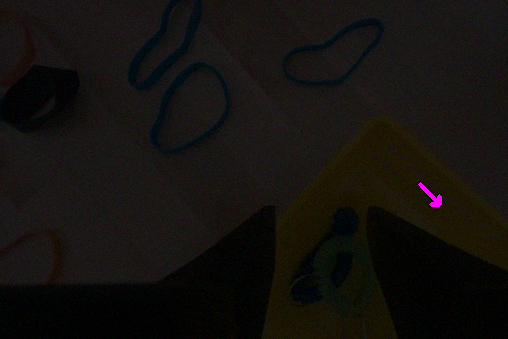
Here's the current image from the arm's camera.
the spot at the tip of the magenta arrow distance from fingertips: 10.3cm
